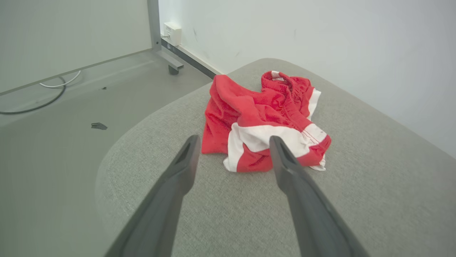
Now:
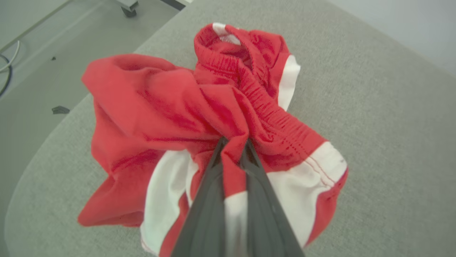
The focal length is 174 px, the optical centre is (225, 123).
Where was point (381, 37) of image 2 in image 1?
[359, 97]
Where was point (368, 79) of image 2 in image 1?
[354, 113]
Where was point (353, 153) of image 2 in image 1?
[351, 144]
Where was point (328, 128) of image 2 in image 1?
[335, 130]
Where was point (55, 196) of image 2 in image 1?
[171, 137]
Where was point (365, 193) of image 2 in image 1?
[363, 163]
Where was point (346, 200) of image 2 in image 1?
[352, 164]
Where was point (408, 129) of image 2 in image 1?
[383, 140]
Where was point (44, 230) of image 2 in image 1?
[162, 154]
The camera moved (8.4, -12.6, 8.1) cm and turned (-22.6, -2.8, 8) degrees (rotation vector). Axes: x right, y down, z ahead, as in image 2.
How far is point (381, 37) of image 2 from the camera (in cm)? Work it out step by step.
Match in image 1: (359, 97)
Lens distortion: too large to triangulate
Depth by eye: about 24.1 cm
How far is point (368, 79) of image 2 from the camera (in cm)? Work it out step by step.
Match in image 1: (354, 113)
Lens distortion: too large to triangulate
Depth by eye: about 19.9 cm
